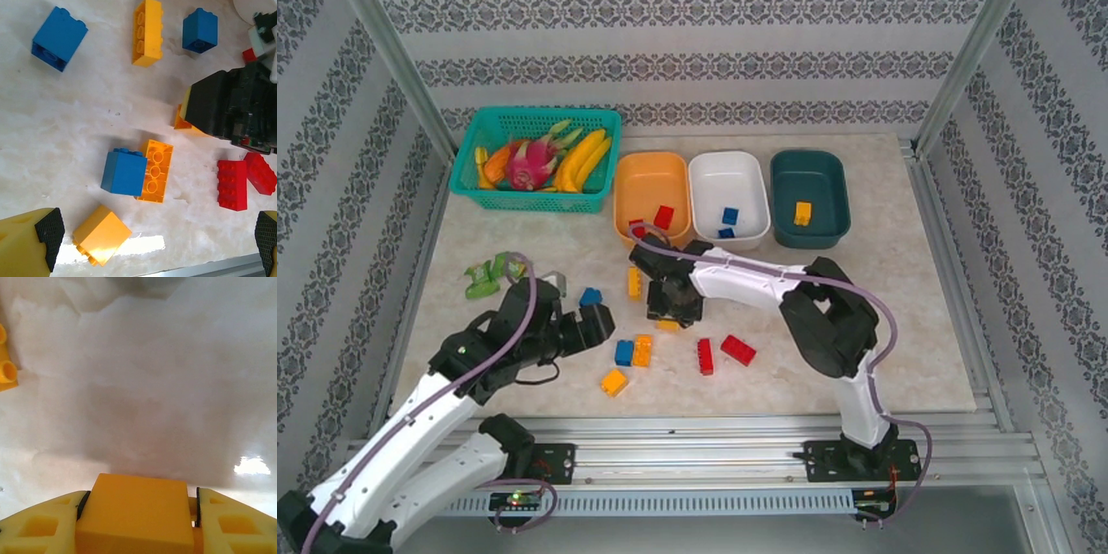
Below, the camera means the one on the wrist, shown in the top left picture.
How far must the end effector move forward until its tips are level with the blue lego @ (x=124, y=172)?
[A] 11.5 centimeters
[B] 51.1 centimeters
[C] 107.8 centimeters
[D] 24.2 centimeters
A
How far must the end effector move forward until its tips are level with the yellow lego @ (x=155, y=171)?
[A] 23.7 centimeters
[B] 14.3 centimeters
B
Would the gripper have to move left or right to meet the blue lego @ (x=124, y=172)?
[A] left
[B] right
A
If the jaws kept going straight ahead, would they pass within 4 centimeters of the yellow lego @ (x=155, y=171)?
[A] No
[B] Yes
A
